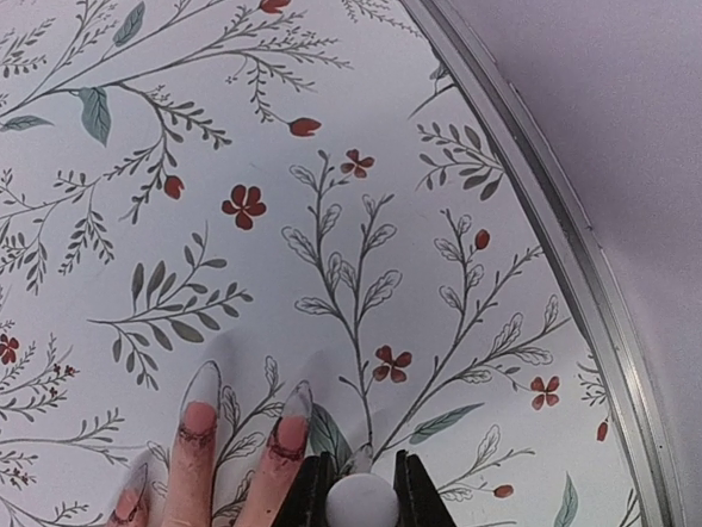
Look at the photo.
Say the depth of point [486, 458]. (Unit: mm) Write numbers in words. one hundred thirty-five millimetres
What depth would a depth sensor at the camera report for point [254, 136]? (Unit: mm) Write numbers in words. one hundred fifty-three millimetres
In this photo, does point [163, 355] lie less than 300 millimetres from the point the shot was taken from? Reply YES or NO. YES
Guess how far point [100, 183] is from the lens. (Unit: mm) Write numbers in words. one hundred forty-seven millimetres
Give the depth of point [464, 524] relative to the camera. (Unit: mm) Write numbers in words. one hundred thirty millimetres
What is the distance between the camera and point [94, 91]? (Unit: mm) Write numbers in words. one hundred fifty-five millimetres
